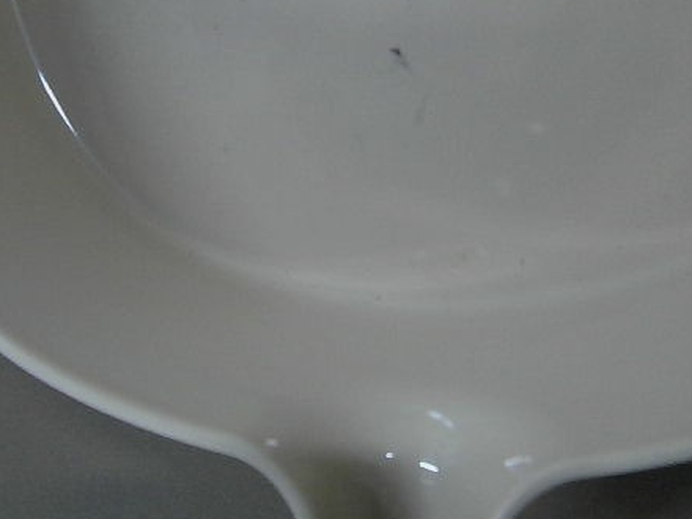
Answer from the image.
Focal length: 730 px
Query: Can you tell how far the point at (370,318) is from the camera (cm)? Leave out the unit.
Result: 16.1
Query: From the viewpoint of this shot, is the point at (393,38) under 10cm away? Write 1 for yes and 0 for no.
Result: 0
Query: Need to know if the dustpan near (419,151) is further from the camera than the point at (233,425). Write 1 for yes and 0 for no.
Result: 1
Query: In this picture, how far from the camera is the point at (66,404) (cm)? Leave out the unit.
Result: 18.8
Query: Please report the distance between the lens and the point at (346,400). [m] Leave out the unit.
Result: 0.142
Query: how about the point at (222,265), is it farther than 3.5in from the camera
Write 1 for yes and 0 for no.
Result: 1
